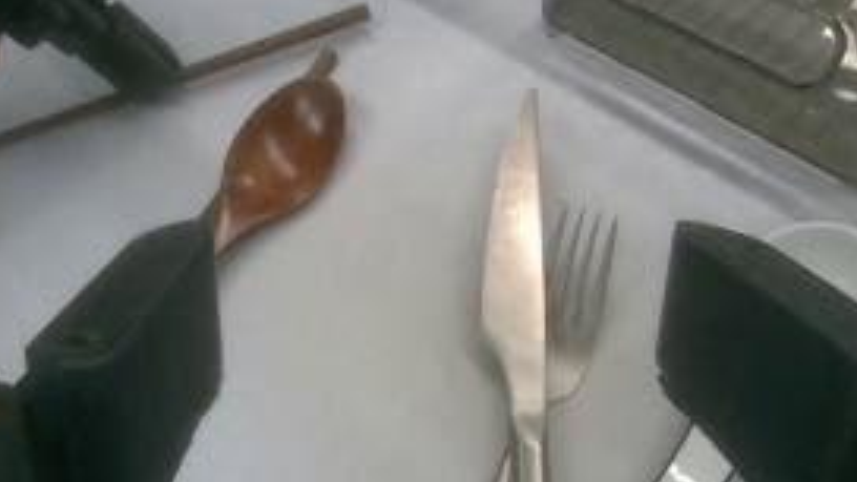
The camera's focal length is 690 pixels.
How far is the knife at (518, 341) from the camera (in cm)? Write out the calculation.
True size ≈ 1.8 cm
Edge pixels: (487, 343), (543, 341)
Size in the image = √((543 - 487)² + (343 - 341)²) = 56 px
Distance = focal length · true size / size in the image = 690 · 1.8 / 56 = 22.2 cm
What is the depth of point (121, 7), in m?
0.30
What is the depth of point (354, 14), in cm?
31.9
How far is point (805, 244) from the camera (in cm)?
22.3
